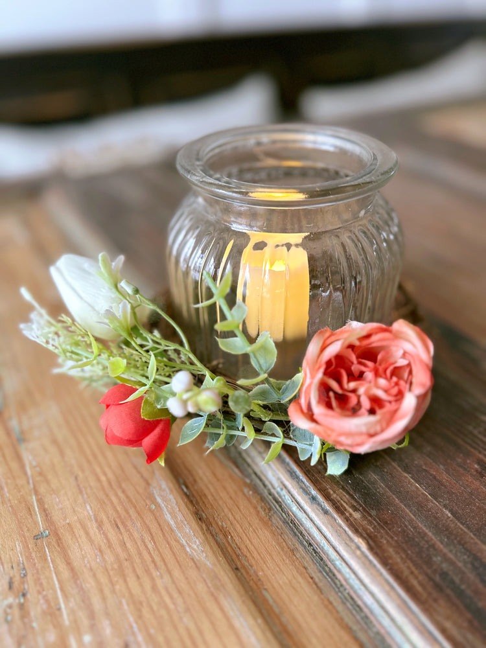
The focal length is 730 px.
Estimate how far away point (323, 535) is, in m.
0.272
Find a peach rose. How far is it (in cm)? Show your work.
Position in the image: (365, 384)
Endpoints: (300, 427), (429, 341)
Apparent span = √((429 − 300)² + (427 − 341)²) = 155 px
Real span ≈ 5.4 cm
Distance from the camera = focal length × real span ÷ apparent span = 730 × 5.4 ÷ 155 = 25.4 cm
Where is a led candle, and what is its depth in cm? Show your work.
Position in the image: (275, 286)
Endpoints: (271, 234), (280, 340)
Apparent span = √((280 − 271)² + (340 − 234)²) = 106 px
Real span ≈ 4.2 cm
Distance from the camera = focal length × real span ÷ apparent span = 730 × 4.2 ÷ 106 = 28.9 cm
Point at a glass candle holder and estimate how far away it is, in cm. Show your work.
Position in the image: (284, 236)
Endpoints: (185, 330), (380, 143)
Apparent span = √((380 − 185)² + (330 − 143)²) = 270 px
Real span ≈ 11.0 cm
Distance from the camera = focal length × real span ÷ apparent span = 730 × 11.0 ÷ 270 = 29.7 cm
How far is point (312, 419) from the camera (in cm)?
25.3
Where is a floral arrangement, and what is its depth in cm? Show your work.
Position in the image: (221, 408)
Endpoints: (21, 327), (422, 411)
Apparent span = √((422 − 21)² + (411 − 327)²) = 410 px
Real span ≈ 15.5 cm
Distance from the camera = focal length × real span ÷ apparent span = 730 × 15.5 ÷ 410 = 27.6 cm
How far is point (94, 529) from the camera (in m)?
0.280
